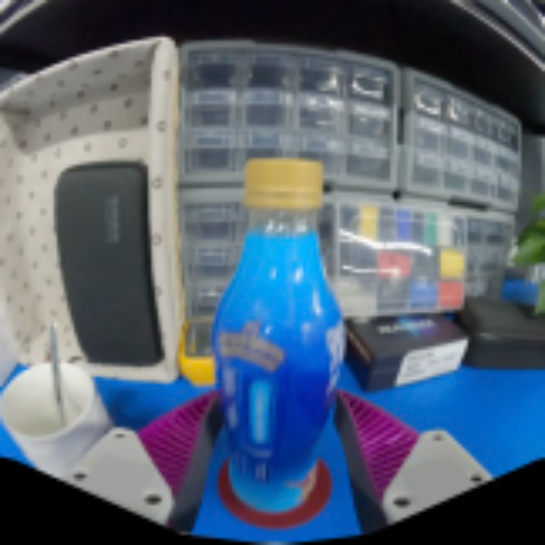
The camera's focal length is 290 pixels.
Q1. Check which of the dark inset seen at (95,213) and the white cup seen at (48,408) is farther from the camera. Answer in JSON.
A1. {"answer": "dark inset"}

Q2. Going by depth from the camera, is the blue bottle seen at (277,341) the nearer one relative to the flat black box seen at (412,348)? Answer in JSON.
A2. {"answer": true}

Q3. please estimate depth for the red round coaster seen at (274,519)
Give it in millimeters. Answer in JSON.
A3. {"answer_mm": 151}

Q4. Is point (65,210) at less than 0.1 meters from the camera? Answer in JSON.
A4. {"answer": false}

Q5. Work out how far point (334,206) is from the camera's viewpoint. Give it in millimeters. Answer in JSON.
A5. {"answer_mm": 328}

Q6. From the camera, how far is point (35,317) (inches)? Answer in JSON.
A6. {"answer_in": 13}

